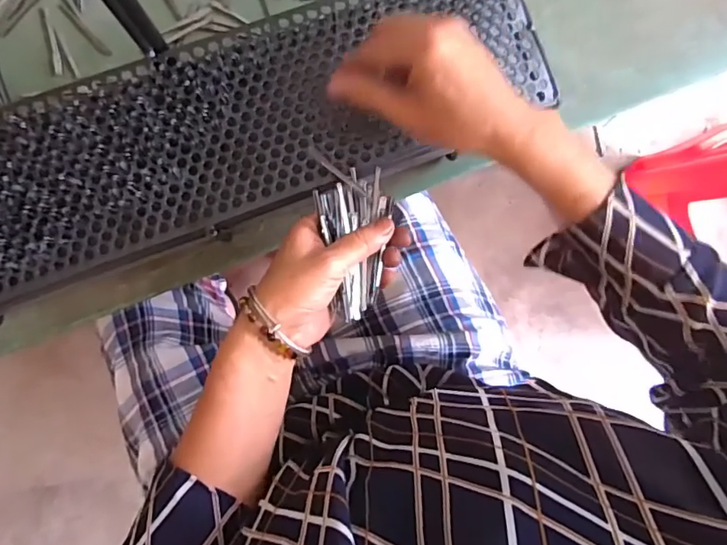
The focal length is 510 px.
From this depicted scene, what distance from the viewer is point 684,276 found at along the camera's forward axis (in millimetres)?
323

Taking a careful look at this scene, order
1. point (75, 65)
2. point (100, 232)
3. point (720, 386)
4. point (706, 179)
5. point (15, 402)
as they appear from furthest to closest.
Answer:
point (15, 402) → point (706, 179) → point (75, 65) → point (100, 232) → point (720, 386)

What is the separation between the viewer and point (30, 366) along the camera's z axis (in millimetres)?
1107

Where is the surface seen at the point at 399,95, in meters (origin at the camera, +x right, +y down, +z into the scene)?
(0.023, -0.115, 0.320)

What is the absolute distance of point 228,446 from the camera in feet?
1.115

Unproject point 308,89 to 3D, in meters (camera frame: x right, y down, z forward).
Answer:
(-0.044, -0.146, 0.394)

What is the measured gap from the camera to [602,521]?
249mm

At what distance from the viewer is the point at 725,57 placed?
19.69 inches

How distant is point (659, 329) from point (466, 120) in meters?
0.185

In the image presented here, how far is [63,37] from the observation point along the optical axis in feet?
1.488

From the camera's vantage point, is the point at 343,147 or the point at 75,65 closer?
the point at 343,147

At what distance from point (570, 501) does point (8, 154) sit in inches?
17.16

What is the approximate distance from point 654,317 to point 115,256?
0.381m

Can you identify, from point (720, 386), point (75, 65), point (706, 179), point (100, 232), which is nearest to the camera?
point (720, 386)

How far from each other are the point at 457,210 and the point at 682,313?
0.735 meters

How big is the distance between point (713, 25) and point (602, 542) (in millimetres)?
505

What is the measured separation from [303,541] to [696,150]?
1.030m

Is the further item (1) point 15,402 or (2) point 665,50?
(1) point 15,402

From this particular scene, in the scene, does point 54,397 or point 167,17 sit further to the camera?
point 54,397

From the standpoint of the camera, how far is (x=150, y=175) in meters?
0.384

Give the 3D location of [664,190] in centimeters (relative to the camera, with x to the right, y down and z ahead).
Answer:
(56.1, -15.6, 95.6)

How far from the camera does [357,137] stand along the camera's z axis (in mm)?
396

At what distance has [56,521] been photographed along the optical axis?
3.678 ft
